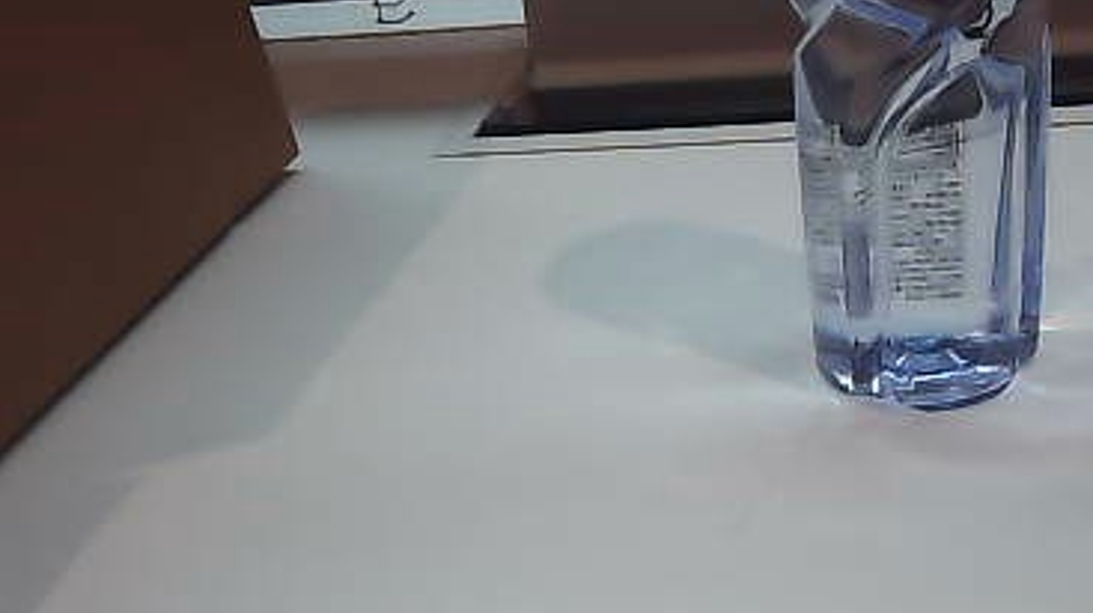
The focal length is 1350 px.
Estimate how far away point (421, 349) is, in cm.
42.5
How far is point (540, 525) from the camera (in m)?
0.343
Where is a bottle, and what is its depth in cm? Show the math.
Pixel: (924, 93)
Endpoints: (793, 86), (1049, 86)
Span in pixels = 1049 - 793 = 256 px
Real span ≈ 6.1 cm
Distance from the camera = focal length × real span / span in pixels = 1350 × 6.1 / 256 = 32.2 cm
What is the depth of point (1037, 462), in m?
0.339
